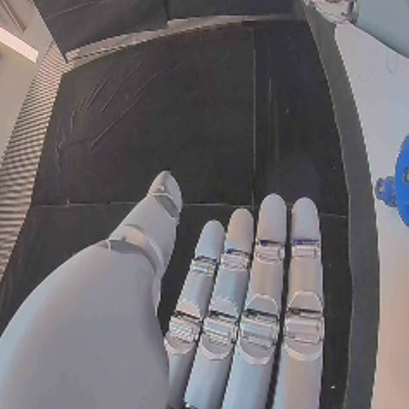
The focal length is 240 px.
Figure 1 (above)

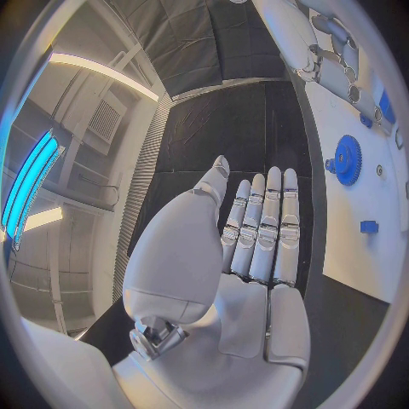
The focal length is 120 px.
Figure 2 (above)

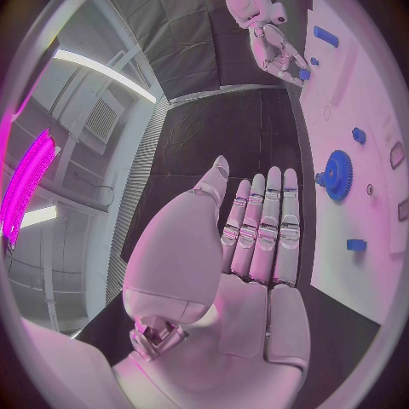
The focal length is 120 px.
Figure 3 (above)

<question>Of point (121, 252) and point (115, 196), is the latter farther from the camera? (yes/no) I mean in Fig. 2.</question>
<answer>yes</answer>
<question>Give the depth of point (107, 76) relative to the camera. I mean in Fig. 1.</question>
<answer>108.5 cm</answer>
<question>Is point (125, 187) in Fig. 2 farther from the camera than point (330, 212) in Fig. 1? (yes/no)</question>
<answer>yes</answer>
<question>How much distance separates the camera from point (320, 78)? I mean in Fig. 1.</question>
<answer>87.5 cm</answer>
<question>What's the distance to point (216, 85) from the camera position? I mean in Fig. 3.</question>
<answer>95.6 cm</answer>
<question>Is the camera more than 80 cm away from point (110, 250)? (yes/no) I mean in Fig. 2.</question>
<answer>yes</answer>
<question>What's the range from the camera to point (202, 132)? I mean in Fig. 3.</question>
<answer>90.1 cm</answer>
